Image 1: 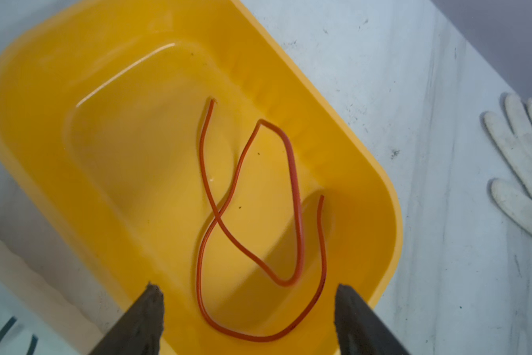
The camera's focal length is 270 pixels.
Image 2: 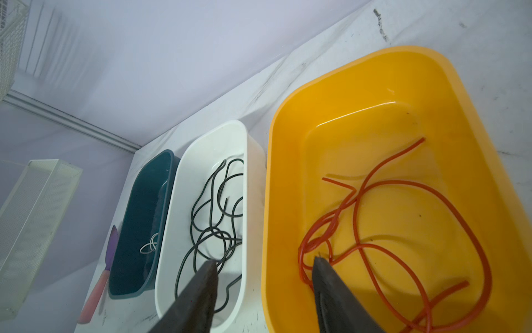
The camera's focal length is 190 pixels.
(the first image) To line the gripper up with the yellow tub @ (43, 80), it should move 12.5 centimeters left and 4.9 centimeters up.
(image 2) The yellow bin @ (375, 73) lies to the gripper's right.
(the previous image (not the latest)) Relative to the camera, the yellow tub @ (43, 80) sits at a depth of 16.3 centimeters.
